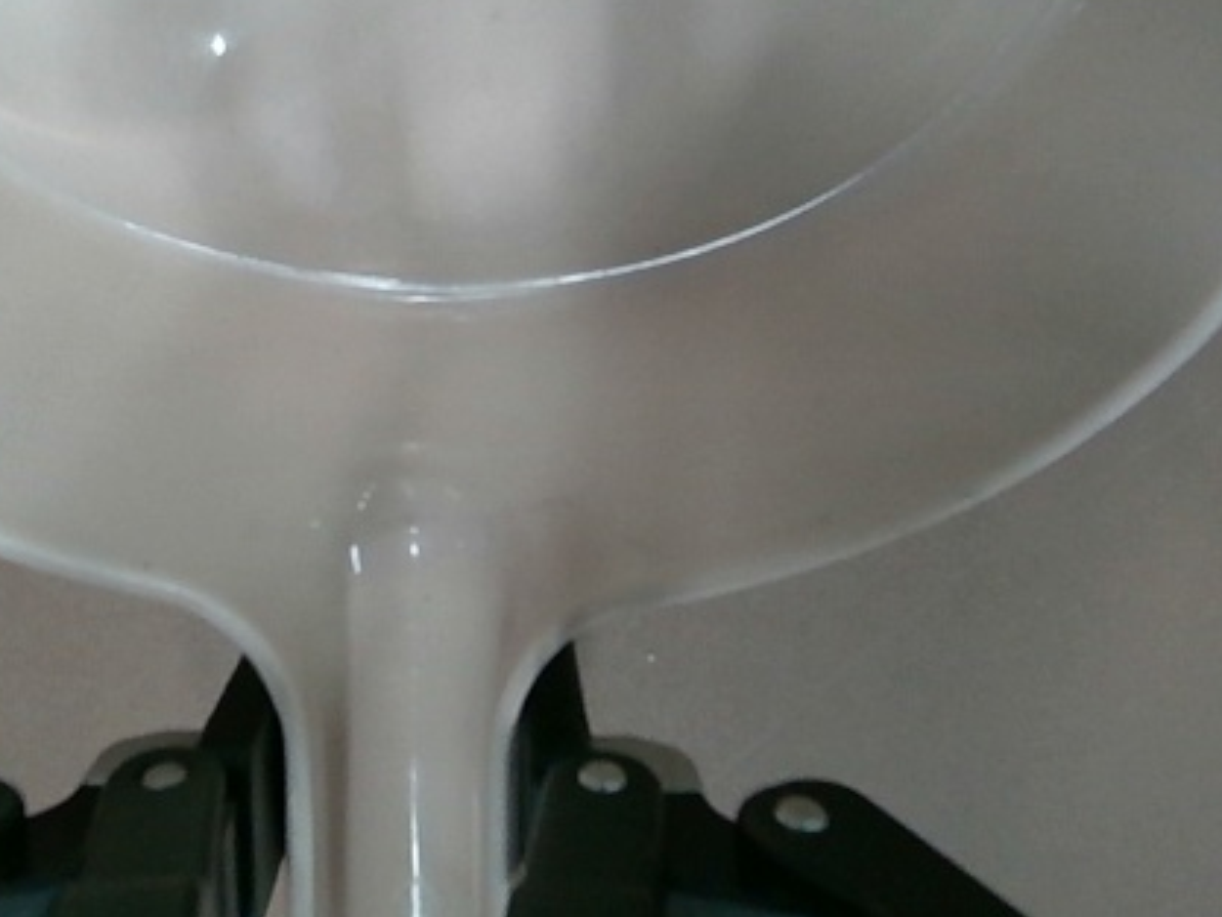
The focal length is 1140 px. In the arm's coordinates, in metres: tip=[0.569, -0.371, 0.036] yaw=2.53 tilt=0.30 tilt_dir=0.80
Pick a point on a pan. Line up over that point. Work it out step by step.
Pan: at (414, 27)
Spot straight below the gripper: (409, 731)
Offset right in the picture: about 0.000 m
Offset up in the picture: about 0.094 m
Picture right, in the arm's axes = (cos(yaw), sin(yaw)) = (cos(2.53), sin(2.53)) = (-0.819, 0.574)
Picture up, in the arm's axes = (-sin(yaw), cos(yaw)) = (-0.574, -0.819)
Move = offset right * picture right + offset up * picture up = 0.000 * (-0.819, 0.574) + 0.094 * (-0.574, -0.819) = (-0.054, -0.077) m
Target = tip + move = (0.569, -0.371) + (-0.054, -0.077) = (0.515, -0.448) m
Length of the move = sqrt((-0.054)^2 + (-0.077)^2) = 0.094 m
Already lined up (within 0.02 m)? 0.094 >= 0.02, so no
